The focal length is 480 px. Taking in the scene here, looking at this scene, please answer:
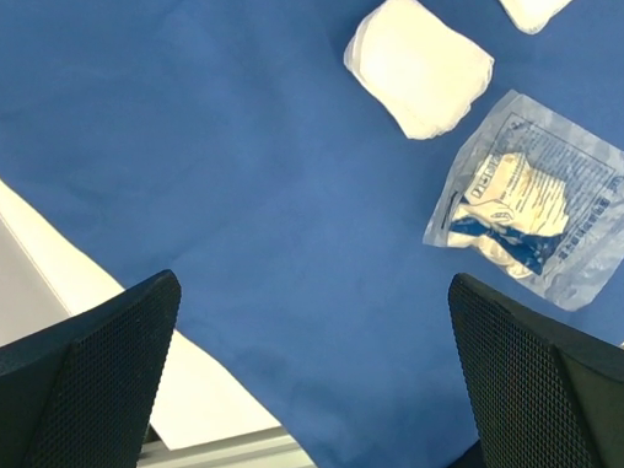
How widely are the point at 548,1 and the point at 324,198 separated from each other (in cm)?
16.6

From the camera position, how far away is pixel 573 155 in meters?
0.284

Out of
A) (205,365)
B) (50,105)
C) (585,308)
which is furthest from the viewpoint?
(205,365)

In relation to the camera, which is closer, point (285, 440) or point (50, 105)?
point (50, 105)

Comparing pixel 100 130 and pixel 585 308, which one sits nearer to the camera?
pixel 100 130

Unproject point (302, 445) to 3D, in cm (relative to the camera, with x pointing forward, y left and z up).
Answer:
(38.1, 0.7, -16.6)

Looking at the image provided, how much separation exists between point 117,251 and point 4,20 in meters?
0.159

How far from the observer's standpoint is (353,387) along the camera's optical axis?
0.380 meters

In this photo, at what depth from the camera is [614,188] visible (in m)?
0.289

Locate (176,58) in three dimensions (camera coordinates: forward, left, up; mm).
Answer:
(281, 81, 105)

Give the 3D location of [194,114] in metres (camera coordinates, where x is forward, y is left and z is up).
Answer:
(0.296, 0.073, 0.074)

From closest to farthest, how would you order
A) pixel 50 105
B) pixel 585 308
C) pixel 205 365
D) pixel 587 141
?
pixel 587 141 → pixel 50 105 → pixel 585 308 → pixel 205 365

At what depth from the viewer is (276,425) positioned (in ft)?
1.373

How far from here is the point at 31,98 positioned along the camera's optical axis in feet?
0.983

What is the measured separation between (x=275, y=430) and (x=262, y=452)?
30mm

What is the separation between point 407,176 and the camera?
0.300 meters

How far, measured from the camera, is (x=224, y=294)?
35.2 cm

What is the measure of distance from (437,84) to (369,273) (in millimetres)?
136

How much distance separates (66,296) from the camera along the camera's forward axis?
0.377 meters

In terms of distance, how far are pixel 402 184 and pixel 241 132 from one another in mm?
107

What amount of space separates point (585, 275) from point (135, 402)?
11.46 inches

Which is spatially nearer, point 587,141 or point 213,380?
point 587,141

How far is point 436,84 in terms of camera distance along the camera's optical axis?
0.258 m
